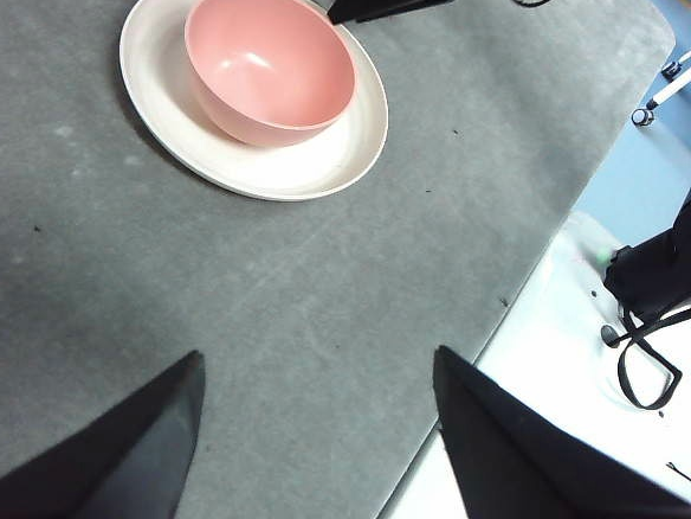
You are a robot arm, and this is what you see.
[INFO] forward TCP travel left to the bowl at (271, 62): 333 millimetres
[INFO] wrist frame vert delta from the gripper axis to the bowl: up: 51 millimetres
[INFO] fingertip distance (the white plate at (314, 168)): 284 millimetres
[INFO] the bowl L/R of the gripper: left
